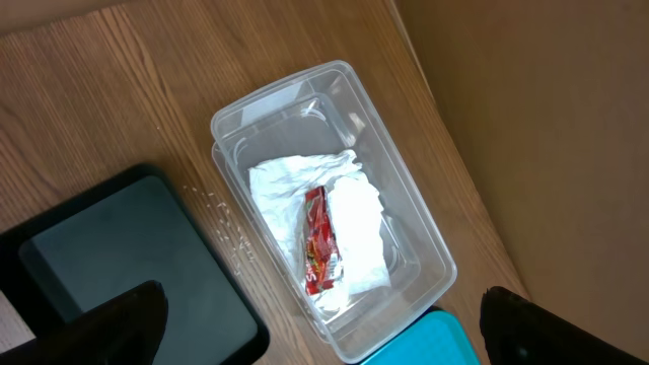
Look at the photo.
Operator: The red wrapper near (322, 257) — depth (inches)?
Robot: The depth is 16.2 in.
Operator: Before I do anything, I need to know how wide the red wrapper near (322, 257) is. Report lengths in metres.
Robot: It's about 0.039 m across.
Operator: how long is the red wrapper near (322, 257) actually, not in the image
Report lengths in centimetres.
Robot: That's around 13.0 cm.
